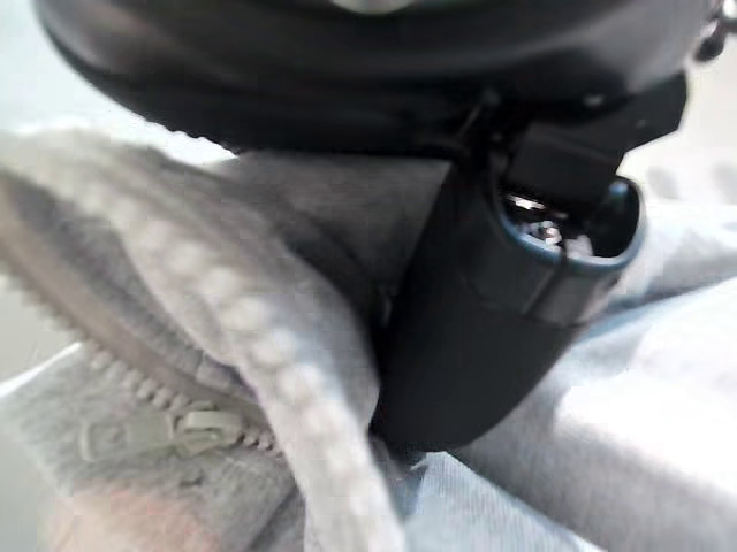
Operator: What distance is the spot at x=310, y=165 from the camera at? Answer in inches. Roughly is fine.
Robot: It's 3 inches away.
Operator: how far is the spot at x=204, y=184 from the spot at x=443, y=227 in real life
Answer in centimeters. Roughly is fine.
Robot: Looks like 5 centimeters.
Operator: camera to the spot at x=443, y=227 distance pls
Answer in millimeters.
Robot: 61 millimeters, roughly.
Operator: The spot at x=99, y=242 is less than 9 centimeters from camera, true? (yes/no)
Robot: Yes
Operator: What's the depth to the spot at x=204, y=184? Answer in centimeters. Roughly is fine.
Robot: It's 7 centimeters away.
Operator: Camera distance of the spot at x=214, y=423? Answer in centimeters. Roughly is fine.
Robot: It's roughly 8 centimeters from the lens.
